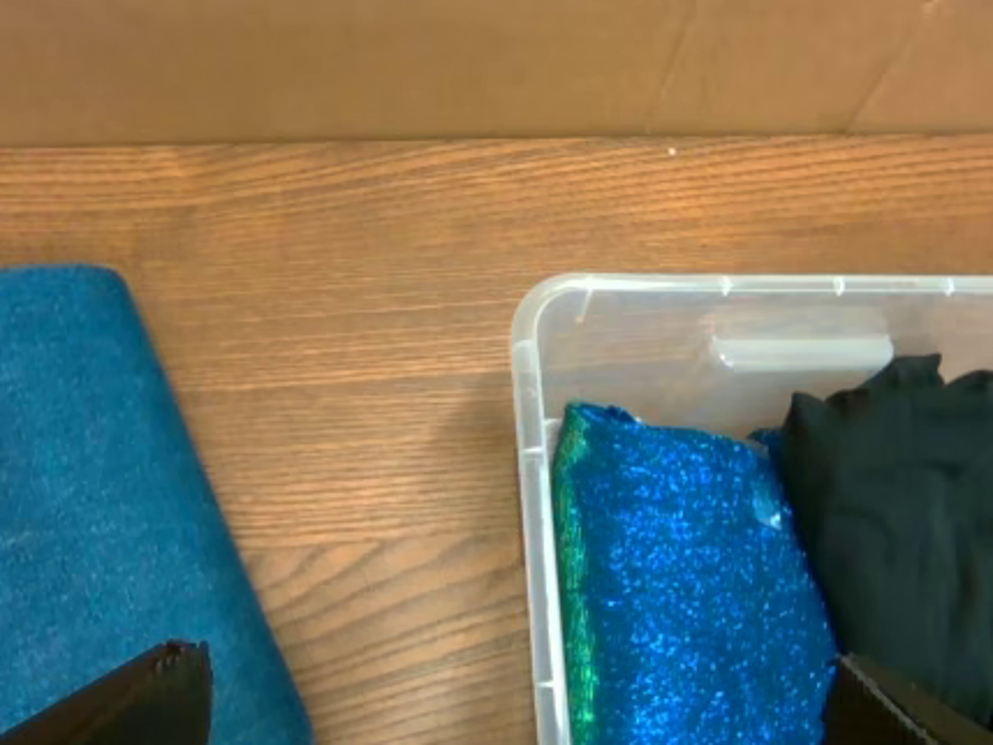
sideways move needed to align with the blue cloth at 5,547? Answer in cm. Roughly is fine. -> 22 cm left
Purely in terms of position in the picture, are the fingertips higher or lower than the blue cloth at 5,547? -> lower
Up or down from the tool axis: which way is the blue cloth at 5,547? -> down
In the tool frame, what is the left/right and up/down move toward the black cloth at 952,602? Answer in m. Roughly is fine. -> 0.19 m right, then 0.14 m down
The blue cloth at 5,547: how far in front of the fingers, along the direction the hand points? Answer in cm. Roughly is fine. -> 19 cm
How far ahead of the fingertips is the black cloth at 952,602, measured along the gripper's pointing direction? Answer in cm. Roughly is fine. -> 19 cm
